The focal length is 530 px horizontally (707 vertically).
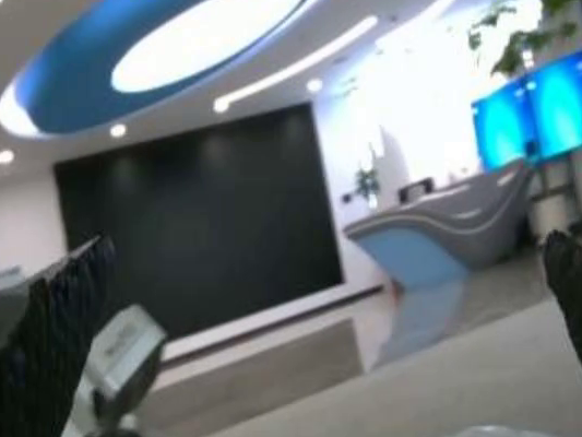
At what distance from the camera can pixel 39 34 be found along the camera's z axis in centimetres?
460.5

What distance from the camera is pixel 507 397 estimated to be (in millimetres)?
1852

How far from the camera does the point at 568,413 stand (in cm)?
152.3

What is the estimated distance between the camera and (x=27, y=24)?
445.1cm

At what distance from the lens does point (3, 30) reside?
14.454 feet

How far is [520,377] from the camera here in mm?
2020

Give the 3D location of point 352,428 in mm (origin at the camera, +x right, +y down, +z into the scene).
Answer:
(246, 645, 2124)

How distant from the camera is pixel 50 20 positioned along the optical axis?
14.811ft

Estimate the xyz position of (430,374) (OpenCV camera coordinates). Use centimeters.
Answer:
(67.1, 56.7, 253.1)

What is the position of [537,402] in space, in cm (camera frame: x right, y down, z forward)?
(80.2, 45.1, 169.9)

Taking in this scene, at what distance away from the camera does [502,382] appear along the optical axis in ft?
6.67

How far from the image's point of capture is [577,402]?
1.59m
